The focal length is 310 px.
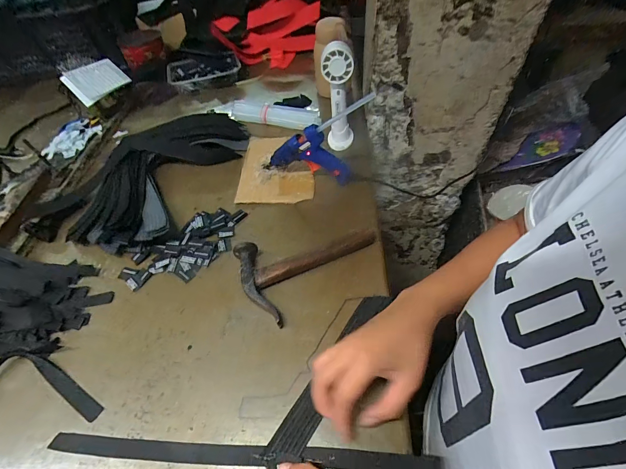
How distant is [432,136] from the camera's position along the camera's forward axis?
546 mm

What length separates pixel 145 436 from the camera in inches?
12.54

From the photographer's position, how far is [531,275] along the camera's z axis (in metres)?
0.228

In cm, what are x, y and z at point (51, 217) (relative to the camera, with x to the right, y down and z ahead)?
(-42.5, -2.8, 50.9)

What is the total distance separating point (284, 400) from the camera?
0.330 metres

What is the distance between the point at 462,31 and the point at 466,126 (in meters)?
0.155

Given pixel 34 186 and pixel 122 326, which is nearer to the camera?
pixel 122 326

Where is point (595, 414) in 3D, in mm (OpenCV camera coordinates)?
(154, 98, 171)

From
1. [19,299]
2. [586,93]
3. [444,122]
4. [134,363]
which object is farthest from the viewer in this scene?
[586,93]

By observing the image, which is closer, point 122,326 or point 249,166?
point 122,326

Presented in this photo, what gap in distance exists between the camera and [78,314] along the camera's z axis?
411 millimetres

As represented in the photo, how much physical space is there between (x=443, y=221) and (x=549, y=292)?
553mm

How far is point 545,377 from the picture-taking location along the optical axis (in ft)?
0.648

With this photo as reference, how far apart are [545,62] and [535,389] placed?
0.772 metres

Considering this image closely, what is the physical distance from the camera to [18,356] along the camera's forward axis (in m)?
0.378

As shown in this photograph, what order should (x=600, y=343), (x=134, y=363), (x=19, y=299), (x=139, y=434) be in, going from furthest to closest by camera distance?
(x=19, y=299) → (x=134, y=363) → (x=139, y=434) → (x=600, y=343)

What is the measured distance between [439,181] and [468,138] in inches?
4.07

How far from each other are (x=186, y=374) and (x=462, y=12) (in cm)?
55.8

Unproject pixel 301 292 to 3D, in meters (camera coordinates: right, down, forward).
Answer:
(-0.015, 0.074, 0.402)

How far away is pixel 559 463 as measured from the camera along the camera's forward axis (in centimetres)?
17.6

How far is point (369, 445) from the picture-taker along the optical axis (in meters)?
0.300

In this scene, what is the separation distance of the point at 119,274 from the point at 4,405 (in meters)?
0.178
